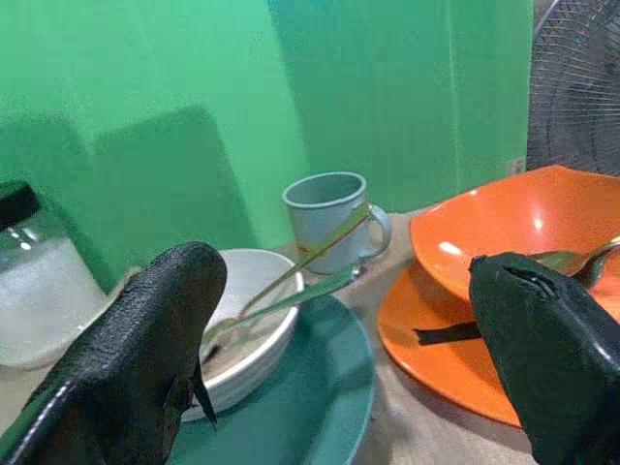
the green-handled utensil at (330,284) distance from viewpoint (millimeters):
224
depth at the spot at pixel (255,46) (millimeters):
363
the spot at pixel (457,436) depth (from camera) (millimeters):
216
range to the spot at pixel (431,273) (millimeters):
251
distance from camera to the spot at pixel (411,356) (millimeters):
258
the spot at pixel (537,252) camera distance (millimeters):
313
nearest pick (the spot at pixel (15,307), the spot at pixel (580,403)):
spot at pixel (580,403)
